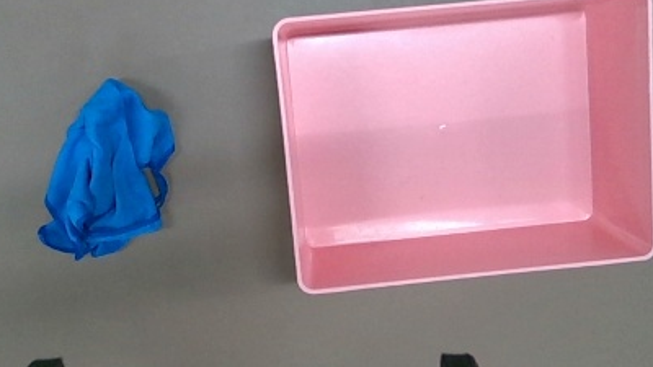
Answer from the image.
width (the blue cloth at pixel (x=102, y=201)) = 107 millimetres
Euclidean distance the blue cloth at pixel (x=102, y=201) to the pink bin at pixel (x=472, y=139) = 364 millimetres
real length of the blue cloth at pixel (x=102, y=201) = 161 millimetres
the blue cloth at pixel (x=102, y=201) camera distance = 592 millimetres
